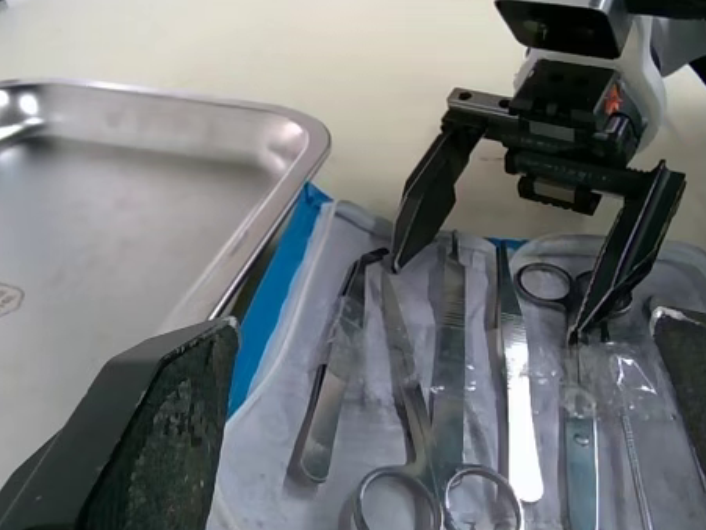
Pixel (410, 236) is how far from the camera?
Looks like 24.3 cm.

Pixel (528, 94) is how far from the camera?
Looks like 24.3 cm.

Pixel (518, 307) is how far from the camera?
Looks like 22.4 cm.

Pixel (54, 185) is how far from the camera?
Looks like 33.0 cm.

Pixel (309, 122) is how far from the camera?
Looks like 31.9 cm.

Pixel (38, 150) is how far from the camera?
Looks like 36.1 cm.

